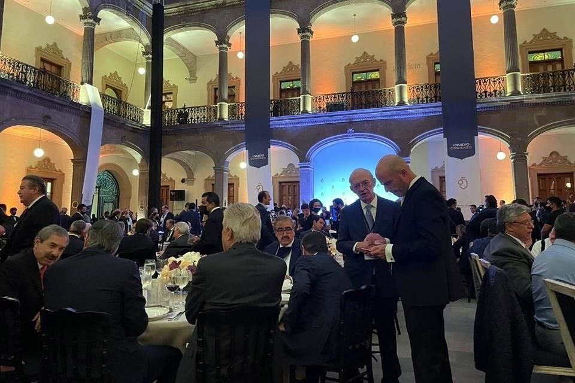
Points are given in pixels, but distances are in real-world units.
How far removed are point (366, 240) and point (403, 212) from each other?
31 centimetres

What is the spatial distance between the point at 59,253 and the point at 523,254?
10.5ft

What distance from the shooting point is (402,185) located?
2.62m

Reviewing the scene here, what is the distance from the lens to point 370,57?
1521 cm

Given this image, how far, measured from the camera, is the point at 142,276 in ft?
11.0

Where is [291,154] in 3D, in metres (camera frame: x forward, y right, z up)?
(16.39, 0.18, 1.48)

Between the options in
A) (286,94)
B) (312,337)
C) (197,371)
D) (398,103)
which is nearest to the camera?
(197,371)

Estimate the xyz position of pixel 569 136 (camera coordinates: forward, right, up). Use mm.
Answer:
(13555, 9403, 1825)

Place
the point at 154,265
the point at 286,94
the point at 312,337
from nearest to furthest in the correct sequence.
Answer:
the point at 312,337 → the point at 154,265 → the point at 286,94

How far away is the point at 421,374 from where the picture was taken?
7.95 ft

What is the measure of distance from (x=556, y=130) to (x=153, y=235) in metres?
13.1

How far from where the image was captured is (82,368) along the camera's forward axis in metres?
2.08

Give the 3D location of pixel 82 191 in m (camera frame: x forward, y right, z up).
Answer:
(12.23, -6.17, 0.01)

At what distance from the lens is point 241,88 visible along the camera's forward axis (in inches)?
663

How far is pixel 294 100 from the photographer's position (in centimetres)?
1453

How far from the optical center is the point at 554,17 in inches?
535

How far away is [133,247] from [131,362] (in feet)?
10.3

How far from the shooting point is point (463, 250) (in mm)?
6891

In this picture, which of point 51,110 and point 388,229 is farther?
point 51,110

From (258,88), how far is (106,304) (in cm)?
1041

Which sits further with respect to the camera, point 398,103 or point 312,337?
point 398,103

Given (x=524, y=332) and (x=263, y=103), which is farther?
(x=263, y=103)

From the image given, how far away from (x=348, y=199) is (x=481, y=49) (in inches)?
274
